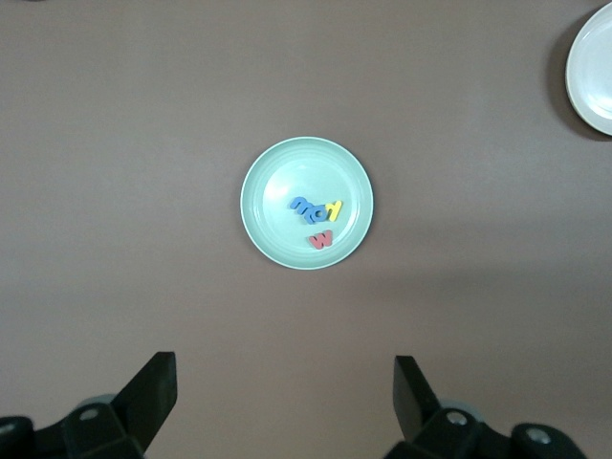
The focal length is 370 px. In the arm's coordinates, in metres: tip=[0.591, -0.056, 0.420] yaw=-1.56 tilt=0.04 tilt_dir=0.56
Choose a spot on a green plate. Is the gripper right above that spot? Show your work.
Green plate: pixel (278, 176)
Where the gripper would land: (308, 259)
Gap right in the image ≈ -0.044 m
Gap up in the image ≈ 0.128 m
Image right, in the arm's axes = (cos(yaw), sin(yaw)) = (cos(-1.56), sin(-1.56)) = (0.011, -1.000)
Image up, in the arm's axes = (-sin(yaw), cos(yaw)) = (1.000, 0.011)
Move = gap right × image right + gap up × image up = -0.044 × (0.011, -1.000) + 0.128 × (1.000, 0.011) = (0.128, 0.045) m
Target = tip + move = (0.591, -0.056) + (0.128, 0.045) = (0.719, -0.011) m
Distance to move = √(0.128² + 0.045²) = 0.136 m
Lined up (within 0.02 m)? 0.136 ≥ 0.02, so no
